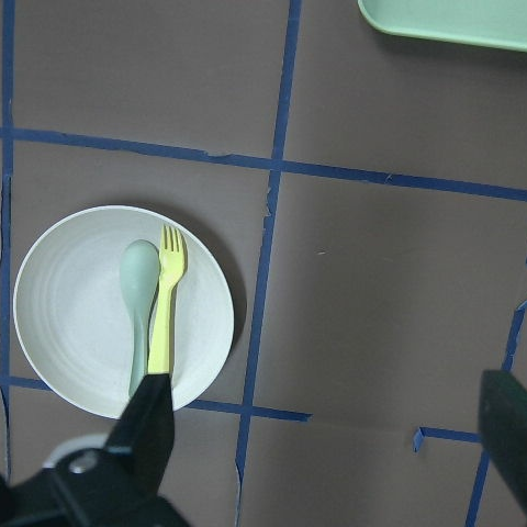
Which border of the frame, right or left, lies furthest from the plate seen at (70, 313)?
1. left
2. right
2
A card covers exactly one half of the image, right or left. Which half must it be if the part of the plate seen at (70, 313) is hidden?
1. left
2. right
1
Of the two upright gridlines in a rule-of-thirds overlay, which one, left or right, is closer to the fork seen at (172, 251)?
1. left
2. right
1
